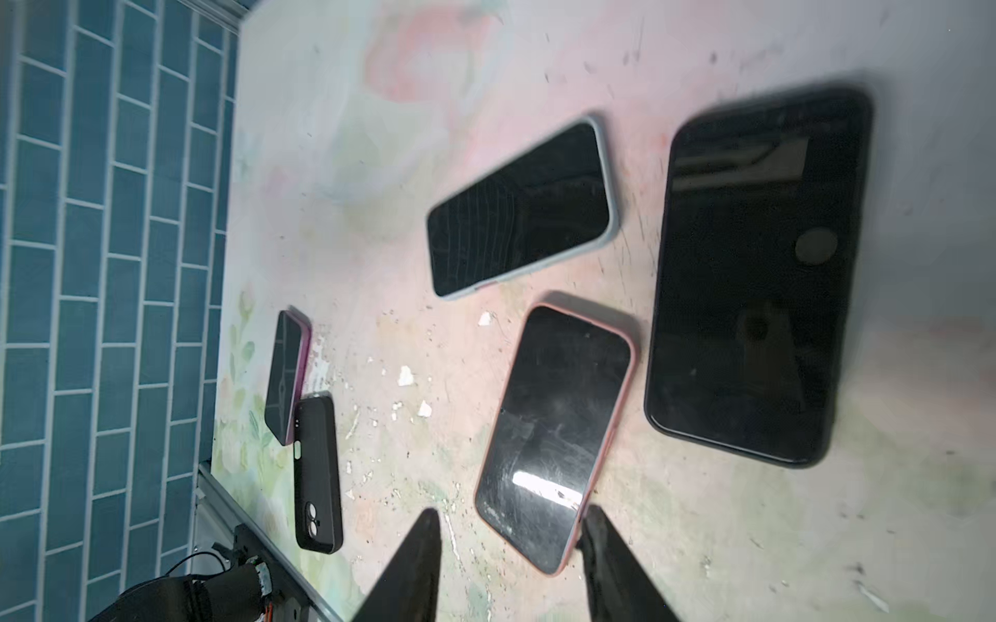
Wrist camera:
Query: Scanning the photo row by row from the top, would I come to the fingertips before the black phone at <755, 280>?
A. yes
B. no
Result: B.
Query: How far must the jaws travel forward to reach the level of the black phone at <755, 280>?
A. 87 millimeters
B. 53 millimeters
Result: A.
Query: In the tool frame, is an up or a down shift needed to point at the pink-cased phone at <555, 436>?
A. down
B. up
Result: A.
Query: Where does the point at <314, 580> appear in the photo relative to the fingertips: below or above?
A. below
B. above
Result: A.
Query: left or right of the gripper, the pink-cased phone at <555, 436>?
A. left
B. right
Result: B.
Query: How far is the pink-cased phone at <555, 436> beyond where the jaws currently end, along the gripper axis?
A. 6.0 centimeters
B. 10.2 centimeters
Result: B.
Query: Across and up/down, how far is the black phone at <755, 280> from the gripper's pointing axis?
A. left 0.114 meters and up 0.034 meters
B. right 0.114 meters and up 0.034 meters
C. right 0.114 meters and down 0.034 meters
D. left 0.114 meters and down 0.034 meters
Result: B.
